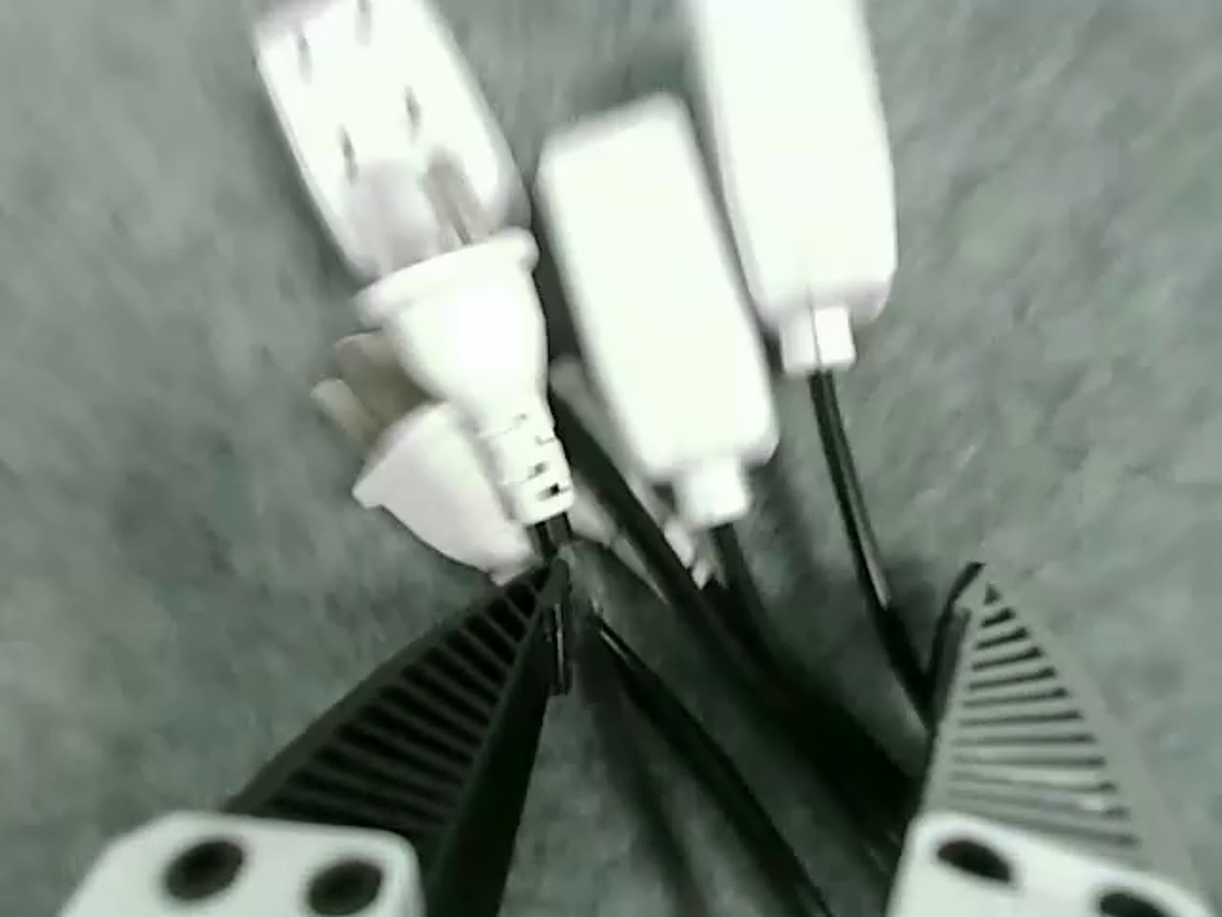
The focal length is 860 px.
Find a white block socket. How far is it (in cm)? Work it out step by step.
Location: (373, 115)
Edge pixels: (292, 158), (474, 82)
Apparent size = sqrt((474 - 292)**2 + (158 - 82)**2) = 197 px
Real size ~ 3.1 cm
Distance = focal length * real size / apparent size = 860 * 3.1 / 197 = 13.5 cm
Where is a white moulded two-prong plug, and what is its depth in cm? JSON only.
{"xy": [468, 344], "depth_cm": 12.0}
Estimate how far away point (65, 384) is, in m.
0.167
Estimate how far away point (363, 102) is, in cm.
13.4
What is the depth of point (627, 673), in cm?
13.3
